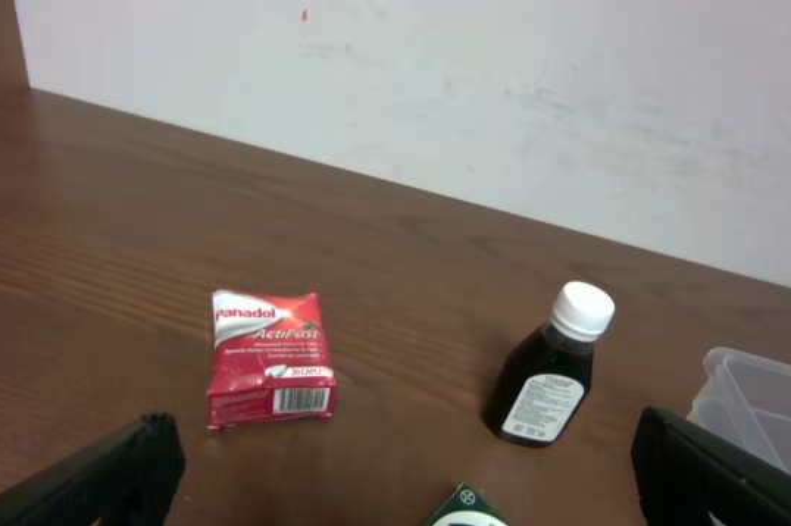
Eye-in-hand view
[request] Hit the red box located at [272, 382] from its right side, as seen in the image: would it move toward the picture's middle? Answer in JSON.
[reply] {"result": "no"}
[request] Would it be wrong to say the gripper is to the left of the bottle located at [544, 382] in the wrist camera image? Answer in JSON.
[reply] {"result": "no"}
